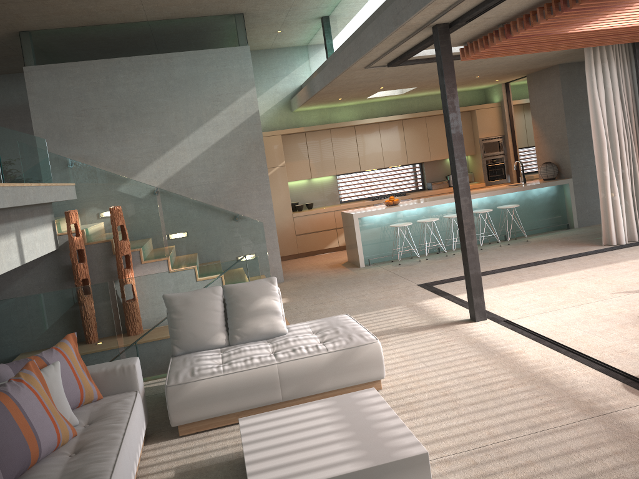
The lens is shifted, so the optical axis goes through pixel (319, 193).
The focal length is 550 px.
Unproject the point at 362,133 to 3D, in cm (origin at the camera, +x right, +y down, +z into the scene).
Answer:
(90, -123, 1143)

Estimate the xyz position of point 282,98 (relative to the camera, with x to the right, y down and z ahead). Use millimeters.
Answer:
(-759, -1976, 11462)

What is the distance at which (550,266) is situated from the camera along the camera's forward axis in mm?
7438

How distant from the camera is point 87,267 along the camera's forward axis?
22.2 ft

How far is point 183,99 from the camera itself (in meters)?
8.47

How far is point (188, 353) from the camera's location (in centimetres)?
446

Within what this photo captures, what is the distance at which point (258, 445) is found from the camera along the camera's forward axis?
3.08m

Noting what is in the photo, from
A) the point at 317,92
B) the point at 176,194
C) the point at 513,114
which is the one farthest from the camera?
the point at 513,114

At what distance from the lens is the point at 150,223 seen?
713cm

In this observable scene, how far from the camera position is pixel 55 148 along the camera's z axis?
8113 mm

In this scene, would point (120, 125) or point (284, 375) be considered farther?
point (120, 125)

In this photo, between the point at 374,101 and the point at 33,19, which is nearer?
the point at 33,19

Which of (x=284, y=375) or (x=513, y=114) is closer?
(x=284, y=375)

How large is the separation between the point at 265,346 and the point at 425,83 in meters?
6.81

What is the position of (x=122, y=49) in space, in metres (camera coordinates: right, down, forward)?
(-2.96, -2.16, 8.30)

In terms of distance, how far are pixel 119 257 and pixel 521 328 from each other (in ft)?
15.3

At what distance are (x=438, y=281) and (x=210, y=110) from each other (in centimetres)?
427

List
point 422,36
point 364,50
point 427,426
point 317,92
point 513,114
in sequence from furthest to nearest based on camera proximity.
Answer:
point 513,114, point 317,92, point 364,50, point 422,36, point 427,426

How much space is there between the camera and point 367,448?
2889 millimetres

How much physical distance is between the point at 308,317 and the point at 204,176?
3160mm

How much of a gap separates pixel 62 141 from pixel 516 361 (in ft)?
22.5

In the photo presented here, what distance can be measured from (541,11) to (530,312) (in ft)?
9.60

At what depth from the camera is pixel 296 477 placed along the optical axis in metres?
2.71
